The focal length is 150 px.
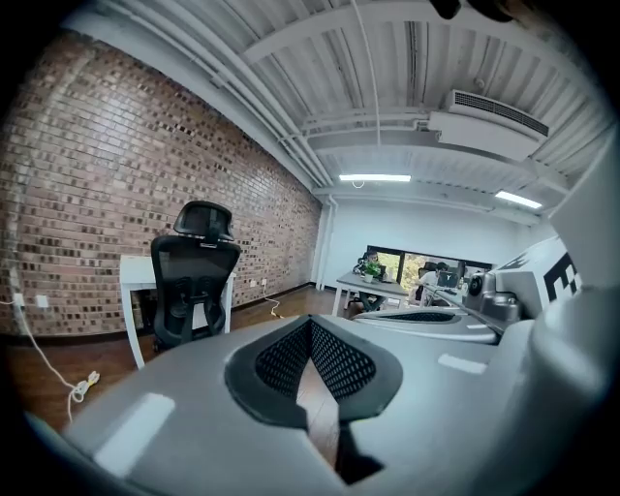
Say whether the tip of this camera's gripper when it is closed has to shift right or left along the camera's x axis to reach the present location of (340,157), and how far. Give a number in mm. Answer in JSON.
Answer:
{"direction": "right", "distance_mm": 611}

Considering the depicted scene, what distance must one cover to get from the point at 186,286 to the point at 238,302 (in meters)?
1.354

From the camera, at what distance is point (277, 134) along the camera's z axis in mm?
1701

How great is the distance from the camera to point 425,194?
8.728ft

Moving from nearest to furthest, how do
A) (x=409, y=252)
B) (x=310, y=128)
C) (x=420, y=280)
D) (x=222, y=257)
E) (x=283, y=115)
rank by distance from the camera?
(x=222, y=257), (x=283, y=115), (x=310, y=128), (x=420, y=280), (x=409, y=252)

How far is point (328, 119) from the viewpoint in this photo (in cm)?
158.2

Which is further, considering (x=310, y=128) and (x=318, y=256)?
(x=318, y=256)

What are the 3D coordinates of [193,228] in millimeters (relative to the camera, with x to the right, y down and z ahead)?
(-568, -90, 599)

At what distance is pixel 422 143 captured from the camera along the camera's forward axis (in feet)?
4.823

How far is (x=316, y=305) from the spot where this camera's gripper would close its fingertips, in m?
2.652

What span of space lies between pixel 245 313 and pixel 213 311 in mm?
1142

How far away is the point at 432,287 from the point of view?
1.844m

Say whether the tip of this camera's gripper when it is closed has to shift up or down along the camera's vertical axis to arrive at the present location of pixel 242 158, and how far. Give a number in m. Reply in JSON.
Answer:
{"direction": "up", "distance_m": 1.157}

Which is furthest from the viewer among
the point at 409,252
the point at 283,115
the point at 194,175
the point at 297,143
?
the point at 409,252

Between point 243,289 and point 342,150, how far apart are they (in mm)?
2644

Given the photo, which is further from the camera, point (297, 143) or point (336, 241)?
point (336, 241)

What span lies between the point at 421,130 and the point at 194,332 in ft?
10.620

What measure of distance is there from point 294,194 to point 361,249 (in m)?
2.083

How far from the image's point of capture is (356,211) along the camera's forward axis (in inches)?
142.07

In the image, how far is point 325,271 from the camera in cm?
372.2

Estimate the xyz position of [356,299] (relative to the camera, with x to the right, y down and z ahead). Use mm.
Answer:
(963, 1118, 2885)

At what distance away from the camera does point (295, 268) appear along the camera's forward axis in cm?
318.9

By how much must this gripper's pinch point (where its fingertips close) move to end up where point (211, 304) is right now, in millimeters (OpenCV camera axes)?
(-652, 329, 707)

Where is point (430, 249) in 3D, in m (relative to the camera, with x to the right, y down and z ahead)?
(2.963, 0.072, 3.000)

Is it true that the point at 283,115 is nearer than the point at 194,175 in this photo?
No

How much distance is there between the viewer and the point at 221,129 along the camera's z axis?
47.55 inches

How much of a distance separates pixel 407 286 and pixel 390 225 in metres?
1.589
